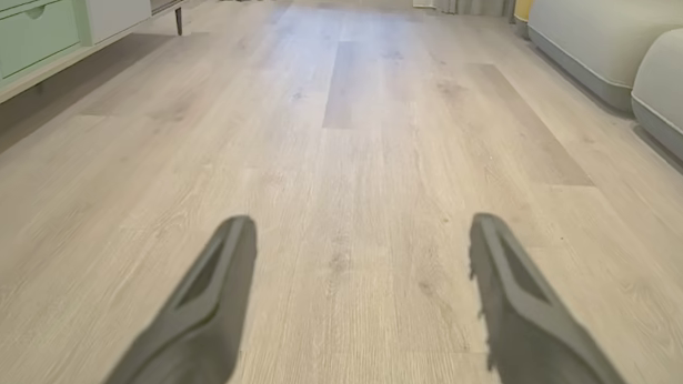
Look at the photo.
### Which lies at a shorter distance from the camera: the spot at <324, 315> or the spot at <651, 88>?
The spot at <324, 315>, by the look of it.

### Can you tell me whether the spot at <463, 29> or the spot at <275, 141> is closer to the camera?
Should be the spot at <275, 141>.

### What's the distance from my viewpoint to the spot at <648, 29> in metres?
About 1.70 metres.

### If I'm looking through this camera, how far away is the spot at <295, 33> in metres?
Approximately 2.81 metres.

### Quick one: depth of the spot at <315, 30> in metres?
About 2.89 metres from the camera.

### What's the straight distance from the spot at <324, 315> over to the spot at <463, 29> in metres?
I get 2.62 metres.

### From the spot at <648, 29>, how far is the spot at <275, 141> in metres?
The distance is about 1.26 metres.

